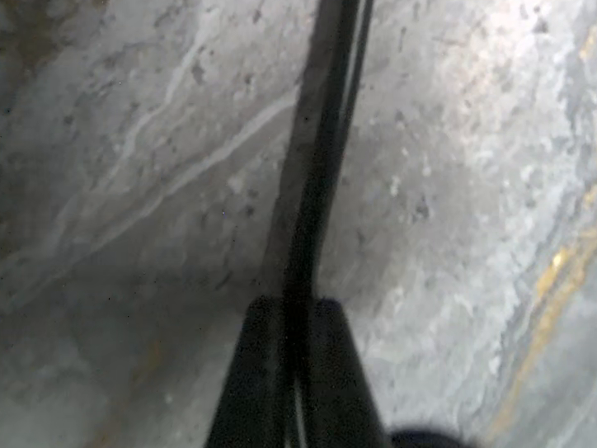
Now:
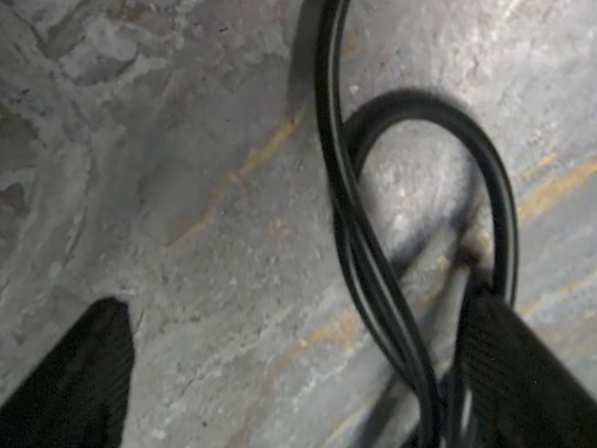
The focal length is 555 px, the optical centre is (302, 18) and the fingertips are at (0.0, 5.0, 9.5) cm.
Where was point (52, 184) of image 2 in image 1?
out of view
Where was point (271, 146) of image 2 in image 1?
out of view
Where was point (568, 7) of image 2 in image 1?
[401, 300]
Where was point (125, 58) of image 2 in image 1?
out of view
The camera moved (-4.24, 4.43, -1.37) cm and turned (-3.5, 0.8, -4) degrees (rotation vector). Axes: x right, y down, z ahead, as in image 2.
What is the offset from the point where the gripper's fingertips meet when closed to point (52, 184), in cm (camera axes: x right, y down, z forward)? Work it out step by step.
Same point in image 1: out of view, so can't triangulate
Depth ≈ 12.9 cm
Right of the camera ≈ -5.8 cm
Down from the camera ≈ 3.6 cm
Offset = (right, down, depth) - fingertips = (-5.8, 3.6, 12.9) - (0.0, 5.0, 9.5) = (-5.8, -1.4, 3.4) cm
Between the fingers? no
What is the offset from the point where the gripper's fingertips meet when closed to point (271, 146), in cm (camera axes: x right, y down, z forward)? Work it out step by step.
Same point in image 1: out of view, so can't triangulate
Depth ≈ 12.6 cm
Right of the camera ≈ -0.7 cm
Down from the camera ≈ 2.7 cm
Offset = (right, down, depth) - fingertips = (-0.7, 2.7, 12.6) - (0.0, 5.0, 9.5) = (-0.7, -2.3, 3.1) cm
Between the fingers? no
